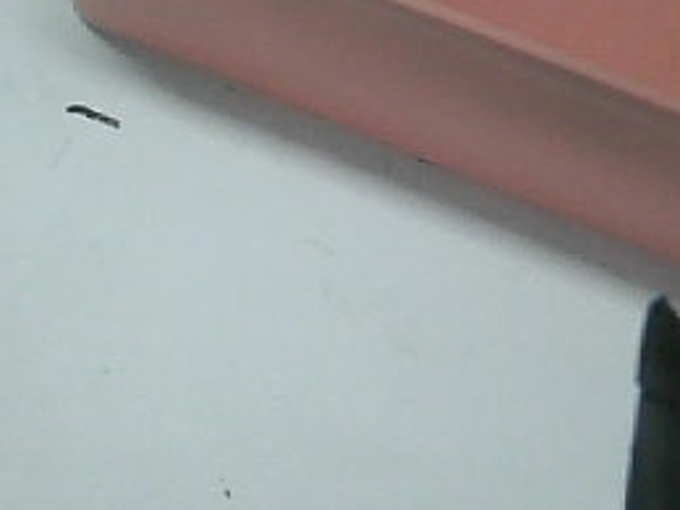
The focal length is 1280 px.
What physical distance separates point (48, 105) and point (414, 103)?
10.7 centimetres

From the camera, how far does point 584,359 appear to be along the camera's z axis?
1.162 feet

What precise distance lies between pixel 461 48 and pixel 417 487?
0.402 feet

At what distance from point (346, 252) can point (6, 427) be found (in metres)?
0.100

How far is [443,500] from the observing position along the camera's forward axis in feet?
1.117

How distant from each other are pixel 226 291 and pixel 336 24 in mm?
91

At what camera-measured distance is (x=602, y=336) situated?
356 millimetres

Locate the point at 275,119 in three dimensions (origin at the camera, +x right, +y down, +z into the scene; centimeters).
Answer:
(-1.8, -3.8, 36.1)

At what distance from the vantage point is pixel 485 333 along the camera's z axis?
0.353m

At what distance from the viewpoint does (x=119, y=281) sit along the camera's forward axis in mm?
345

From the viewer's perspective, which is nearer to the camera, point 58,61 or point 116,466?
point 116,466

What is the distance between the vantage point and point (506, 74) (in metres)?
0.277

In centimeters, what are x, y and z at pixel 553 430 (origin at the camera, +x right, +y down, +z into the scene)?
(5.5, 4.4, 34.8)

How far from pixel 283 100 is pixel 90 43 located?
0.059 meters

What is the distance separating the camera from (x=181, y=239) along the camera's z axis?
1.148 feet

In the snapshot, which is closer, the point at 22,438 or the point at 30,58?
the point at 22,438

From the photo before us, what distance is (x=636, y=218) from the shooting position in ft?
1.098

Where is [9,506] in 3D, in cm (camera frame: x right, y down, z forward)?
(-8.3, 6.2, 32.8)

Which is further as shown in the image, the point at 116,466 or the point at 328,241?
the point at 328,241

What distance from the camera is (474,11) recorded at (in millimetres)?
374

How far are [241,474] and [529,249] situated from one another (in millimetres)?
99
